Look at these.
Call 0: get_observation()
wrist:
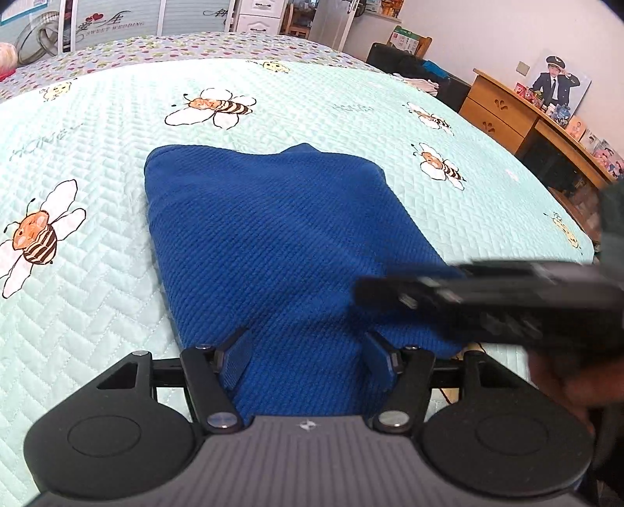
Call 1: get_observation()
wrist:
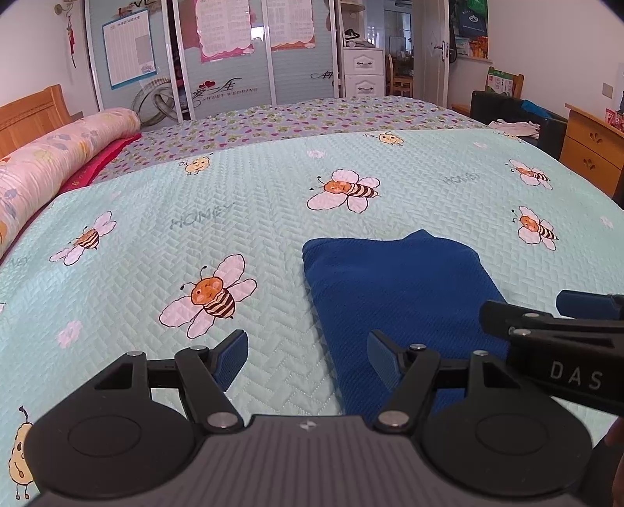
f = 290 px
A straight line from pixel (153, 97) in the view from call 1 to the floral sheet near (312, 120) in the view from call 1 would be 168 cm long.
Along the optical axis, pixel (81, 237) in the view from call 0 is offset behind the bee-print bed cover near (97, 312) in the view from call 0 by 3 cm.
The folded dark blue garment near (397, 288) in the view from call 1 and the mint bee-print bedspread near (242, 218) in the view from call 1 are 31 cm apart.
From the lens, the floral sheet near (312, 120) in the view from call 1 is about 103 cm away.
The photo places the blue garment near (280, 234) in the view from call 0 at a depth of 18 cm.
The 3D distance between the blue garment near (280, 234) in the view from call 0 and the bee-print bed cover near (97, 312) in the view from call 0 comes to 14 cm.
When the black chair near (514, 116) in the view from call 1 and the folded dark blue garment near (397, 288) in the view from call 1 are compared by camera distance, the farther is the black chair.
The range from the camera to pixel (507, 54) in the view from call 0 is 121 cm.
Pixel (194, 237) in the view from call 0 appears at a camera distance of 17 cm.
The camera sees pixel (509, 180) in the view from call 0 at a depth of 55 cm.
